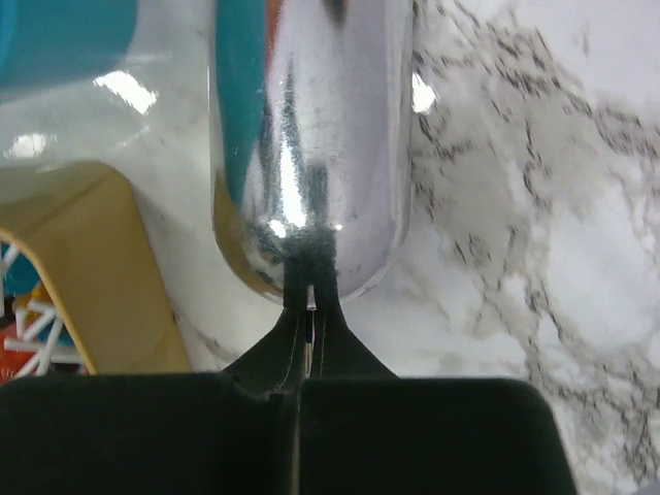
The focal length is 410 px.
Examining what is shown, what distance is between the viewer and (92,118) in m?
0.123

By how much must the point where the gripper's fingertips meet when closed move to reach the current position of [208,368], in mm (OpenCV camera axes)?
(-47, 31, 24)

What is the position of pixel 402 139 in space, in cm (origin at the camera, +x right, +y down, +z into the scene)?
(1.9, -3.1, 11.3)

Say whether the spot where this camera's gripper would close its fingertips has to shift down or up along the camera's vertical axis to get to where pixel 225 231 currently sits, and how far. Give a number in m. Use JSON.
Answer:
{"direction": "up", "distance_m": 0.025}

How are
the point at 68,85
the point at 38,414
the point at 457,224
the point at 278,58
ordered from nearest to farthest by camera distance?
1. the point at 38,414
2. the point at 278,58
3. the point at 68,85
4. the point at 457,224

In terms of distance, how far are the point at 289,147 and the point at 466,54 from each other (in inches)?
2.50

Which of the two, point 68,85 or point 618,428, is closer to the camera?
point 68,85

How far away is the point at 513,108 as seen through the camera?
12.6 cm

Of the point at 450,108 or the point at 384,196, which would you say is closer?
the point at 384,196

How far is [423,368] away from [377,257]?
0.090 m

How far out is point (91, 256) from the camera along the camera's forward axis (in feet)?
0.355

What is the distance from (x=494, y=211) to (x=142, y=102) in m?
0.121

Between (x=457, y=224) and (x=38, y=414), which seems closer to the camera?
(x=38, y=414)

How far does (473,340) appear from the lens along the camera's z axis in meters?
0.171

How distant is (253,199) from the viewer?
103 mm

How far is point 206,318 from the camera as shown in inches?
6.30

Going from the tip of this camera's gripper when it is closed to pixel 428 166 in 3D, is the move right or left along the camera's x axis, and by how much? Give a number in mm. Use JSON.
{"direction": "right", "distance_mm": 38}

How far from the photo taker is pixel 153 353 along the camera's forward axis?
0.138m

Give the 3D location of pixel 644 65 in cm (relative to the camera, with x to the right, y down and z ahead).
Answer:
(9.5, -5.6, 12.2)

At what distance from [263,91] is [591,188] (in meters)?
0.117

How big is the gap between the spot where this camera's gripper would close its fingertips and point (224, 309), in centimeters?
3.8

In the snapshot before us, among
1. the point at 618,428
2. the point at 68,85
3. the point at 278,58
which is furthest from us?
the point at 618,428

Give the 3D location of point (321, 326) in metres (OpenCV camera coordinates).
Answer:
(-0.003, 0.021, 0.109)

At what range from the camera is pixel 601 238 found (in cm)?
15.0

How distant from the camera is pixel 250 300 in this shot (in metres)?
0.157

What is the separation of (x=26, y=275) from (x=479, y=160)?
0.497ft
